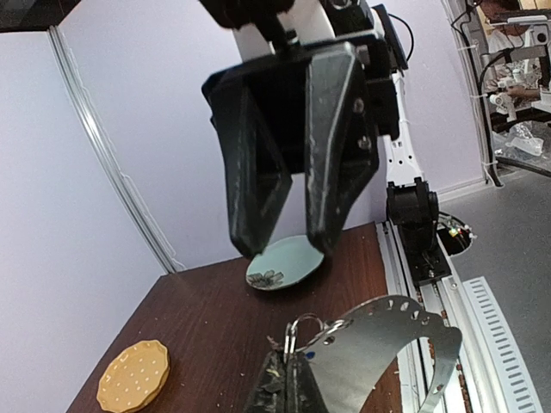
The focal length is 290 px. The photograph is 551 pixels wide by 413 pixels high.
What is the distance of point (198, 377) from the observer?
44.7cm

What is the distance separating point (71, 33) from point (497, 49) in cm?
118.0

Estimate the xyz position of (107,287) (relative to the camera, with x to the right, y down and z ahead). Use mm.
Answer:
(-496, 205, 693)

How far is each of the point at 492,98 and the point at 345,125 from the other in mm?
1158

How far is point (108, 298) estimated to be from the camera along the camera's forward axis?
0.685 metres

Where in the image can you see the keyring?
(291, 339)

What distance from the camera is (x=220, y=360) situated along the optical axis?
47.1 centimetres

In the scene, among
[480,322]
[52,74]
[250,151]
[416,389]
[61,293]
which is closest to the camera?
[250,151]

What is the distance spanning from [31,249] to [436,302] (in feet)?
2.790

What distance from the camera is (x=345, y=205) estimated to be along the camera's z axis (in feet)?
0.373

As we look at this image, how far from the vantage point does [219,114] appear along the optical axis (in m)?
0.120

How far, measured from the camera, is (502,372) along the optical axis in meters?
0.245

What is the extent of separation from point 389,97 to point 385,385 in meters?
0.341

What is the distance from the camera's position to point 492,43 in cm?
45.4

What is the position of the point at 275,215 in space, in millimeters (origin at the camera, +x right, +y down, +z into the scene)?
(-4, 0, 134)

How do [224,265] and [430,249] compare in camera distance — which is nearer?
[430,249]

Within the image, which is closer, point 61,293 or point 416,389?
point 416,389

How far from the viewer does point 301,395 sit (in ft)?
0.211
